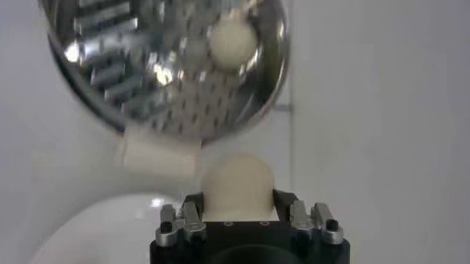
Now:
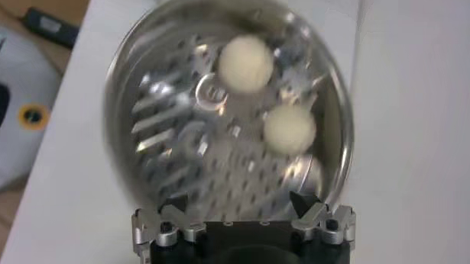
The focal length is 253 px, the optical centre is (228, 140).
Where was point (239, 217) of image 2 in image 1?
[196, 127]
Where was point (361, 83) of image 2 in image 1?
[299, 23]
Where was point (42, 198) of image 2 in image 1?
out of view
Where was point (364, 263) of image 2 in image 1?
[316, 176]
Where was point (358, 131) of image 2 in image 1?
[300, 67]
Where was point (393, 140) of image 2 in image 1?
[330, 66]
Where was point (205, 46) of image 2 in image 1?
out of view
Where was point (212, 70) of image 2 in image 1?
out of view
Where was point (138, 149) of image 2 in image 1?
[85, 60]
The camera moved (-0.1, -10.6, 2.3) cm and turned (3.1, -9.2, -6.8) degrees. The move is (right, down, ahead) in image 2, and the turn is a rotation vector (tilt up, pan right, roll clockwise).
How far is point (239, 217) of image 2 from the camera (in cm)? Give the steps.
Match in image 1: (196, 127)
Lens distortion: small
Corrected for the turn = (196, 127) rotated by (-3.1, 9.2, 6.8) degrees = (238, 139)
Shift in y = 139 - 217 = -78 px
Pixels from centre = 139 - 140 = -1 px
Depth = (focal length * move down - pixels from centre * move ahead) / shift = (253 * (-10.6) - (-1) * 2.3) / (-78) = (-2681.8 - (-2.3)) / (-78) = -2679.5 / (-78) = 34.4 cm
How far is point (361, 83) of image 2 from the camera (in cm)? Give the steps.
Match in image 1: (299, 23)
Lens distortion: small
Corrected for the turn = (299, 23) rotated by (-3.1, 9.2, 6.8) degrees = (356, 44)
Shift in y = 44 - 83 = -39 px
Pixels from centre = 44 - 140 = -96 px
Depth = (focal length * move down - pixels from centre * move ahead) / shift = (253 * (-10.6) - (-96) * 2.3) / (-39) = (-2681.8 - (-220.8)) / (-39) = -2461 / (-39) = 63.1 cm
